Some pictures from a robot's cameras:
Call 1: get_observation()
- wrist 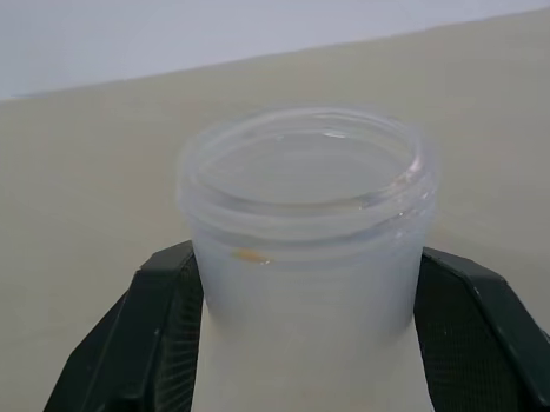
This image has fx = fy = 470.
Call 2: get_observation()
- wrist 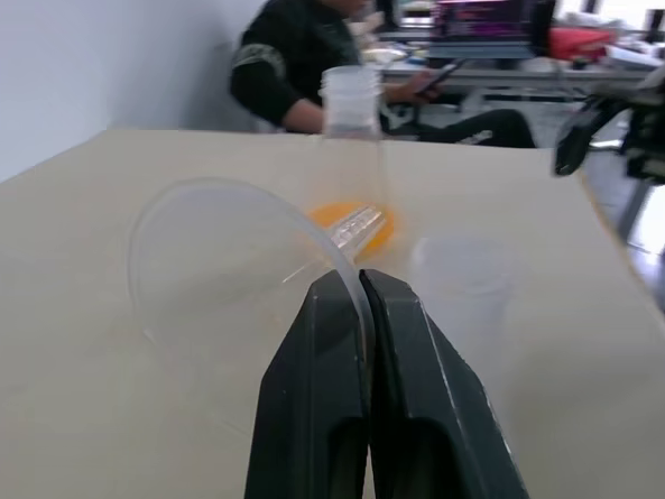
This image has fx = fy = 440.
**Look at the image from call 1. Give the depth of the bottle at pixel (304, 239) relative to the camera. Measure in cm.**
7.6

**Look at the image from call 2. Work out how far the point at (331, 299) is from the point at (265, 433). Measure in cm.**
2.5

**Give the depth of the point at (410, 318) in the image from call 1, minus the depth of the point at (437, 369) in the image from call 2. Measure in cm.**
2.6

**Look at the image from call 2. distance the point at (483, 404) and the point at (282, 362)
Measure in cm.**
3.0

